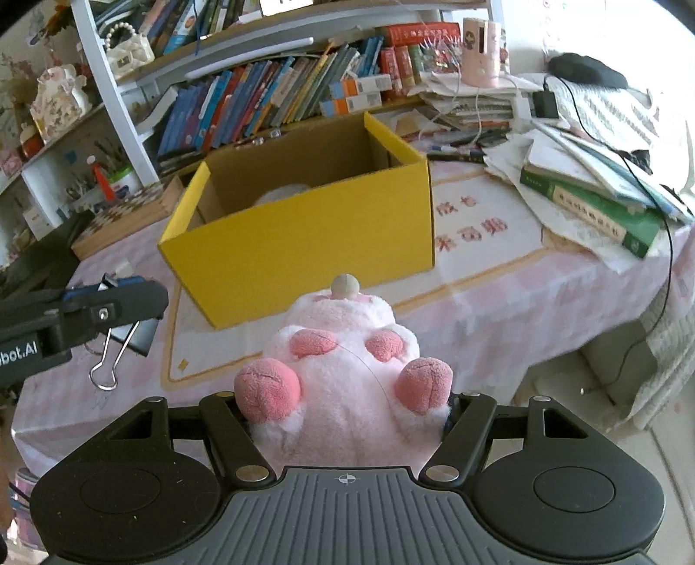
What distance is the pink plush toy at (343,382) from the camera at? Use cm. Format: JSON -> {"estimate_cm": 9.5}
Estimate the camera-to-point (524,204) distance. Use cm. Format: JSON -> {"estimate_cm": 37.6}
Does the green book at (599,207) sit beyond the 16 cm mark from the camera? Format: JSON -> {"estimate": true}
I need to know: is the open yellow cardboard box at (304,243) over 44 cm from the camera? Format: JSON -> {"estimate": false}
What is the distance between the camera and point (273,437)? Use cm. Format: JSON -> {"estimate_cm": 8.7}
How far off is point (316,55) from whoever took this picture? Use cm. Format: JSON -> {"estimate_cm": 61.5}
